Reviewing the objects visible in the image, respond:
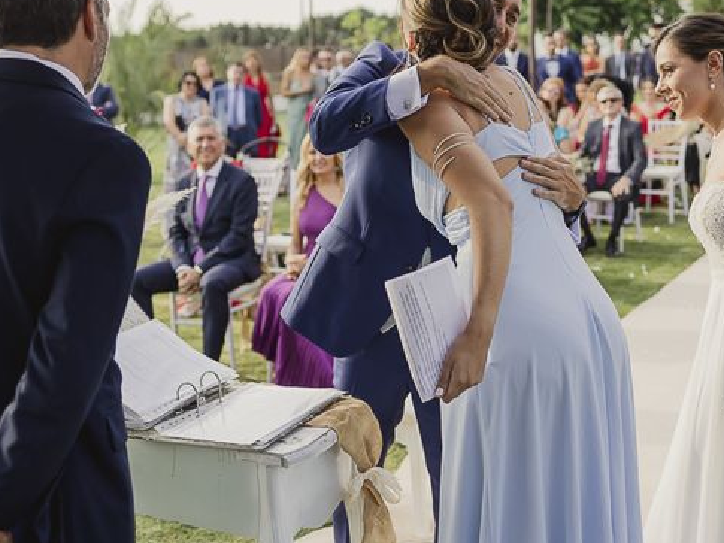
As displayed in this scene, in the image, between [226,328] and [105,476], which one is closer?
[105,476]

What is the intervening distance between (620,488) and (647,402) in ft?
11.1

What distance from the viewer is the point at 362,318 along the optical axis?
3.08 meters

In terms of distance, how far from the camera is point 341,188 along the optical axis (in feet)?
20.9

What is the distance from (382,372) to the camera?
3243 mm

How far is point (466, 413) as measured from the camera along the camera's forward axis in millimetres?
2635

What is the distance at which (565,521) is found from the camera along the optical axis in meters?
2.64

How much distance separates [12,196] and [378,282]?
1.43 m

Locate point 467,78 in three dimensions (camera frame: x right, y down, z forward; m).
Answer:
(0.26, -0.48, 2.55)

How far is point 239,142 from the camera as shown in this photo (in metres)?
14.8

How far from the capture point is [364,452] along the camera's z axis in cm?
278

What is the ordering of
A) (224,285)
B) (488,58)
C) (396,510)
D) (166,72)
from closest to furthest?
(488,58) < (396,510) < (224,285) < (166,72)

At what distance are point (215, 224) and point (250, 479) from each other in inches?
175

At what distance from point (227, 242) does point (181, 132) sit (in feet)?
22.6

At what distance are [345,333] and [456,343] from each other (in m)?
0.68

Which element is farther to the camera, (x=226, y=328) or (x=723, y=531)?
(x=226, y=328)

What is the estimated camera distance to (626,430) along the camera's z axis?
2.80 metres

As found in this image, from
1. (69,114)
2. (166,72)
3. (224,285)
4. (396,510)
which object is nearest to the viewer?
(69,114)

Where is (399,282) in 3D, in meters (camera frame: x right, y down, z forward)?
(0.08, 0.02, 2.33)

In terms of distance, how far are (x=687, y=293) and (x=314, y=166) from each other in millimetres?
4115

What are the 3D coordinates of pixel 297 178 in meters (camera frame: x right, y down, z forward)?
(-0.39, -0.57, 6.37)

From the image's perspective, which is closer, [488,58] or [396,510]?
[488,58]

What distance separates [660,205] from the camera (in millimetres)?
13814
